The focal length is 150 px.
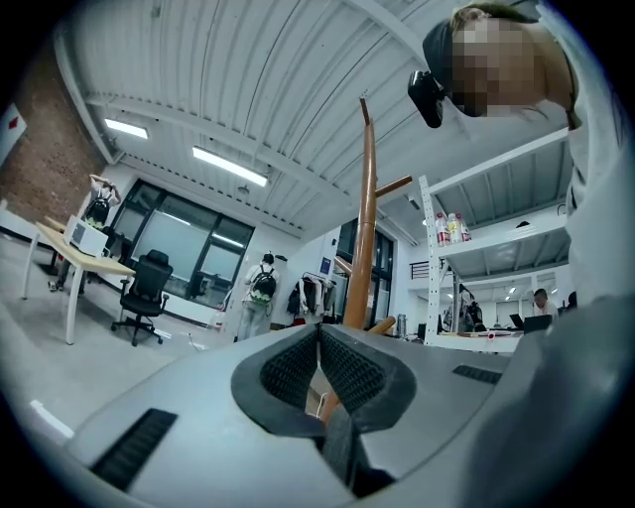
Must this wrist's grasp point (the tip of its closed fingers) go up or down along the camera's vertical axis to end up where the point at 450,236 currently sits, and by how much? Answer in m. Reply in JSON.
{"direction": "up", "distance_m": 0.137}

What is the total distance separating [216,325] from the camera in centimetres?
242.6

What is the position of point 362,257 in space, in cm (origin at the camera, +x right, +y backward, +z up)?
(7.1, -22.9, -0.7)

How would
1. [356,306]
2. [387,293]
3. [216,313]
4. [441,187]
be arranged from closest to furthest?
[356,306], [441,187], [216,313], [387,293]

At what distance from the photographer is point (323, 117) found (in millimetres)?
1339

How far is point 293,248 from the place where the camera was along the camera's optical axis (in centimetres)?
375.0

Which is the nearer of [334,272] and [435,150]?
[435,150]

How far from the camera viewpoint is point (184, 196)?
2.842 m

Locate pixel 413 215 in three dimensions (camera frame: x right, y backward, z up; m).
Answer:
(3.267, -4.539, 1.282)

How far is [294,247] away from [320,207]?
1.325 metres

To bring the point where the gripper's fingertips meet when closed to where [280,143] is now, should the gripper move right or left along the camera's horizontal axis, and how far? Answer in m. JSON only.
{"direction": "left", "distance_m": 0.506}

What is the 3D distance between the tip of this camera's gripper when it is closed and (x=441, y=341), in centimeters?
72.6

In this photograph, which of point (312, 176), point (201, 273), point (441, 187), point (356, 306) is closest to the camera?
point (356, 306)

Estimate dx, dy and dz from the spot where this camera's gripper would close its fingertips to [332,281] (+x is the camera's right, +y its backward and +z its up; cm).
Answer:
(44.2, -422.3, -77.2)

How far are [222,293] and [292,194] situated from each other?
8.809 feet

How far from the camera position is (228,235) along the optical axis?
11.059 ft

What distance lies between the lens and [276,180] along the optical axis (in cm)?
240.6

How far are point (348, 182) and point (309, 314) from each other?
9.269 feet

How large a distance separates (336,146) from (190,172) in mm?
3109

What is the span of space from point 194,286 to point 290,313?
229.6cm

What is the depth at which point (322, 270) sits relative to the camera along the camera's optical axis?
13.347 ft

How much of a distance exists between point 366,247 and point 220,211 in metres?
4.049

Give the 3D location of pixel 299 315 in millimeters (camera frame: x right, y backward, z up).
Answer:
(-407, -3162, -1371)

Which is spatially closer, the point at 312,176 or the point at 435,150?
the point at 435,150

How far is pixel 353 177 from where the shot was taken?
6.796ft

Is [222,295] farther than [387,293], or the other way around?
[387,293]

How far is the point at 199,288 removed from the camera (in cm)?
285.3
